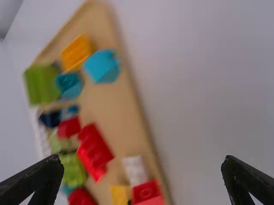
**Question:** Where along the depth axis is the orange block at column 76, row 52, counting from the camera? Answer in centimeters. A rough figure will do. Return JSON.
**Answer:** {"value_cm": 23}

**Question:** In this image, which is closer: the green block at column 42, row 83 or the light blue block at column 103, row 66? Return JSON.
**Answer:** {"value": "light blue block"}

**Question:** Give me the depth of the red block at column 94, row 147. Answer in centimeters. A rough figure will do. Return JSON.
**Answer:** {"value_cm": 25}

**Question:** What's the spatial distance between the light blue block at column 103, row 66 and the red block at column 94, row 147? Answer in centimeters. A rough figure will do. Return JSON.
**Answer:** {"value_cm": 12}

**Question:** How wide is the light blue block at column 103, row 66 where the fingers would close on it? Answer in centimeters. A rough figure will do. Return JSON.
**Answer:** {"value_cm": 4}

